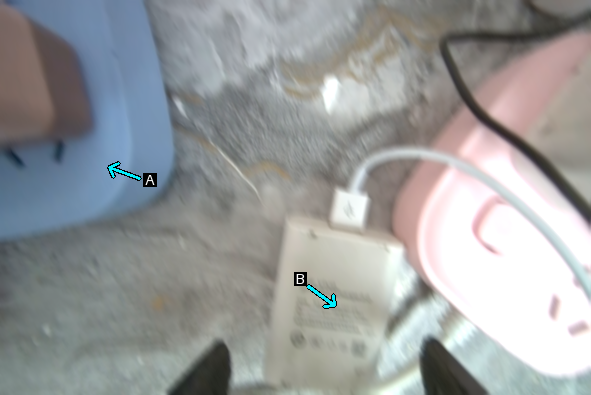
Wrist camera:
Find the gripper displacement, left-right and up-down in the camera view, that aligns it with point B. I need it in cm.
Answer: right 0.4 cm, then up 1.6 cm
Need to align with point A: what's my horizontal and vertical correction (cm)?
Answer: left 6.5 cm, then up 6.3 cm
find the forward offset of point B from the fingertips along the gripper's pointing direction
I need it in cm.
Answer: 0.7 cm
